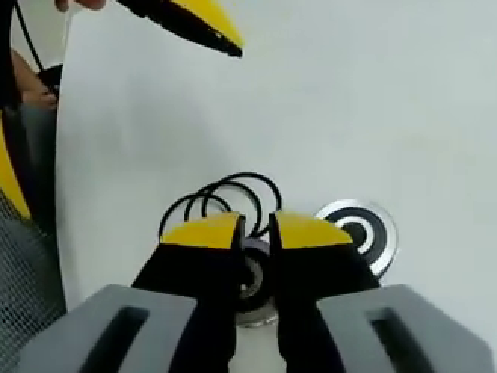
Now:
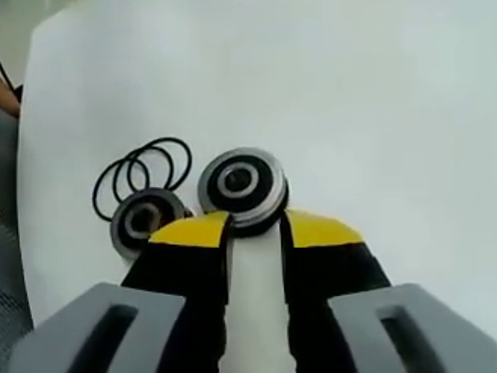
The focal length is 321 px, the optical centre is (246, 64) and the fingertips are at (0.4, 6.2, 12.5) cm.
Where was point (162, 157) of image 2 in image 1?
[244, 195]
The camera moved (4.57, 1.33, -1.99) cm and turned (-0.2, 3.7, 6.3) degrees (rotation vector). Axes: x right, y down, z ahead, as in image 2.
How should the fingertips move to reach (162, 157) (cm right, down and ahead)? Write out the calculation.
Match in image 1: (244, 195)
Lens distortion: too large to triangulate
Depth ≈ 18.8 cm
Right of the camera ≈ -5.2 cm
Down from the camera ≈ 5.8 cm
From the fingertips = (right, down, depth) - fingertips = (-5.2, 5.8, 18.8) - (0.4, 6.2, 12.5) = (-5.6, -0.4, 6.3) cm
Between the fingers? no
